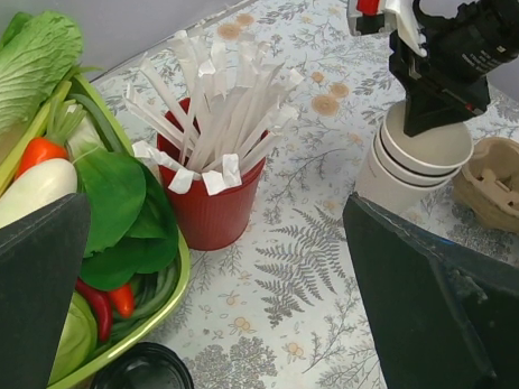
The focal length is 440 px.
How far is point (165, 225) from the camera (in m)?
0.426
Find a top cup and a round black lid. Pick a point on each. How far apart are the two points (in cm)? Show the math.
Top cup: pixel (437, 150), depth ≈ 42.7 cm
Round black lid: pixel (148, 382), depth ≈ 40.2 cm
Gap across the image ≈ 35.1 cm
Depth gap = 42.7 − 40.2 = 2.5 cm
Straight-line distance = √(gap across the image² + depth gap²) = √(35.1² + 2.5²) = 35.2 cm
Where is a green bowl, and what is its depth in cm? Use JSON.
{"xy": [141, 332], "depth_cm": 37.6}
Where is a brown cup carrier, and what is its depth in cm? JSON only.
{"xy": [515, 192], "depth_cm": 54.5}
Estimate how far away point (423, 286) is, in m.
0.093
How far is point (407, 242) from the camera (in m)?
0.101
